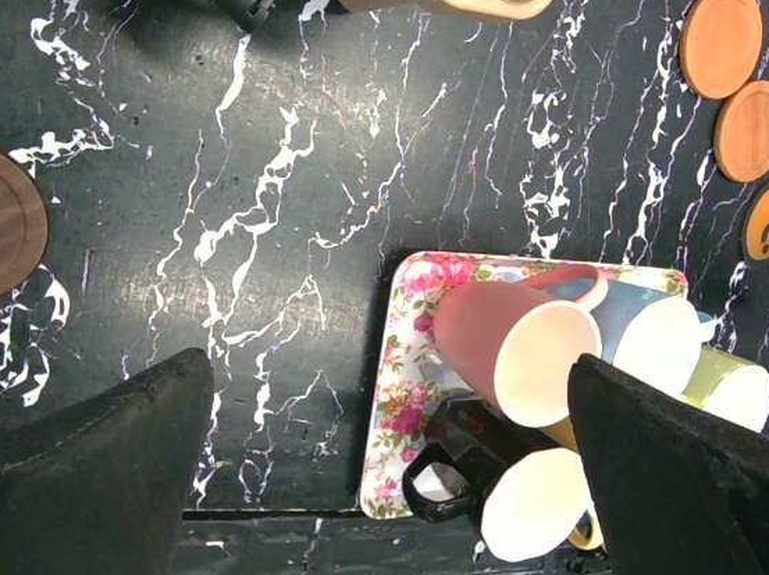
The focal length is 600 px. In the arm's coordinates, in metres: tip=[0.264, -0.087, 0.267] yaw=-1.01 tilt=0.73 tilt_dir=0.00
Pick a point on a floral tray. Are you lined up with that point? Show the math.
Floral tray: pixel (415, 378)
Spot straight below the gripper: (216, 215)
Gap right in the image ≈ 0.136 m
Gap up in the image ≈ -0.133 m
Image right, in the arm's axes = (cos(yaw), sin(yaw)) = (cos(-1.01), sin(-1.01)) = (0.532, -0.847)
Image up, in the arm's axes = (-sin(yaw), cos(yaw)) = (0.847, 0.532)
Move = gap right · image right + gap up · image up = 0.136 · (0.532, -0.847) + (-0.133) · (0.847, 0.532) = (-0.040, -0.186) m
Target = tip + move = (0.264, -0.087) + (-0.040, -0.186) = (0.224, -0.273) m
Length of the move = √((-0.040)² + (-0.186)²) = 0.190 m
Lined up (within 0.02 m)? 0.190 ≥ 0.02, so no
